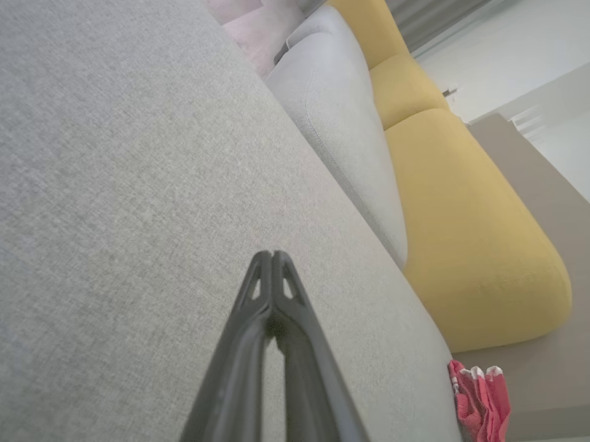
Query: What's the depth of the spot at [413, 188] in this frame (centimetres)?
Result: 119.9
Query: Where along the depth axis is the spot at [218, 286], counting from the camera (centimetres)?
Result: 17.5
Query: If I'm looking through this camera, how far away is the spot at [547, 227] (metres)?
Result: 1.115
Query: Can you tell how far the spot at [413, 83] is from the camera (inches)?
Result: 75.1
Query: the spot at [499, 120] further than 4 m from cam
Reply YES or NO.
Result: NO
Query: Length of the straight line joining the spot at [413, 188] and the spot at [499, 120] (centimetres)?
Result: 86.1
